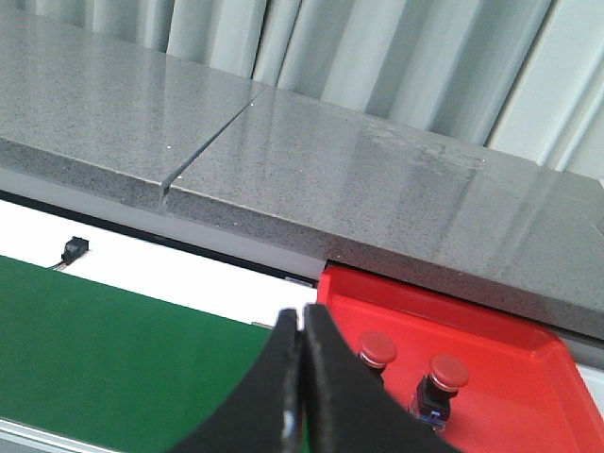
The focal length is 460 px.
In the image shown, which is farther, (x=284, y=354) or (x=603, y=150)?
(x=603, y=150)

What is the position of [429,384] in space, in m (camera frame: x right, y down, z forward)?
(0.124, 0.160, 0.443)

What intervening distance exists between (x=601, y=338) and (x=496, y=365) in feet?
0.464

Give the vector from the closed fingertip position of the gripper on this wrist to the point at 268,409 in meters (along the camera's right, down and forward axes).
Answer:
(-0.008, -0.003, -0.045)

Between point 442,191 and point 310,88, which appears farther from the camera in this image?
point 310,88

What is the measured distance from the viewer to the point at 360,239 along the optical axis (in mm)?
574

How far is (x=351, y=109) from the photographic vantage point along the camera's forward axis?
112.6 centimetres

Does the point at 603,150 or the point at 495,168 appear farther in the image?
the point at 603,150

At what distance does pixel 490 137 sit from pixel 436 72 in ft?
0.687

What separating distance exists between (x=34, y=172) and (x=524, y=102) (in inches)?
39.45

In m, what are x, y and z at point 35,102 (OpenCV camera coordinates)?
(-0.390, -0.168, 0.694)

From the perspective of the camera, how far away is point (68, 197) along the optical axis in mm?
620

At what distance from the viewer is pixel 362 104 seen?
1117 mm

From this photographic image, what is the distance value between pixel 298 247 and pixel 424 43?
717 mm

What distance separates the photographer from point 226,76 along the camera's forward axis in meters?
1.081

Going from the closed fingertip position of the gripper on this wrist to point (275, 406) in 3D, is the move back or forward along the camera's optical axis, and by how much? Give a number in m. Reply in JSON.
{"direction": "back", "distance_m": 0.045}

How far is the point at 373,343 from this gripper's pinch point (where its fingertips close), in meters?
0.340

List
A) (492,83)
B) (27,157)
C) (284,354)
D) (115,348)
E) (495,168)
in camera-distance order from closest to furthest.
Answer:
(284,354) → (115,348) → (27,157) → (495,168) → (492,83)

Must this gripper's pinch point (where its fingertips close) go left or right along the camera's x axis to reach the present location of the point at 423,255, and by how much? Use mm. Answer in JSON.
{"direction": "right", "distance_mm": 150}

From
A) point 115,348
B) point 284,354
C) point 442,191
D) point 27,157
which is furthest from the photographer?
point 442,191

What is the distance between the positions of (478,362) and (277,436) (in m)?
0.562

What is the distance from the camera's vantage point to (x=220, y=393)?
0.363 m

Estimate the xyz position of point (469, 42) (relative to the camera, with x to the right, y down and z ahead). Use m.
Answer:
(0.386, -0.391, 1.061)

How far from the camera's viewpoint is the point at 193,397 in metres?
0.355

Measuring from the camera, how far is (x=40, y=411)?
317 millimetres

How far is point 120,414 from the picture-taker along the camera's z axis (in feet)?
1.080

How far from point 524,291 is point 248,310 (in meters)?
0.332
